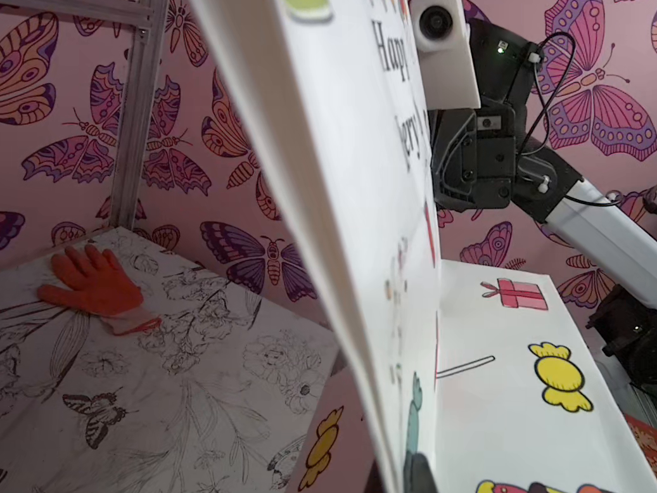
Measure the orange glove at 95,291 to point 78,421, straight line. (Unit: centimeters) approximately 23.6 cm
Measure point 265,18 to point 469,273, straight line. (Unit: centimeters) approximately 20.0 cm
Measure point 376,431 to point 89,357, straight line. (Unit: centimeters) approximately 70.1 cm
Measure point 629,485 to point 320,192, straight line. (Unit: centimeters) approximately 11.9 cm
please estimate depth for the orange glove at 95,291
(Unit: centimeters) approximately 77.4 cm
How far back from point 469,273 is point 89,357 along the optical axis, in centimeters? approximately 44.6 cm
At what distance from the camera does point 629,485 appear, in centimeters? approximately 10.8 cm
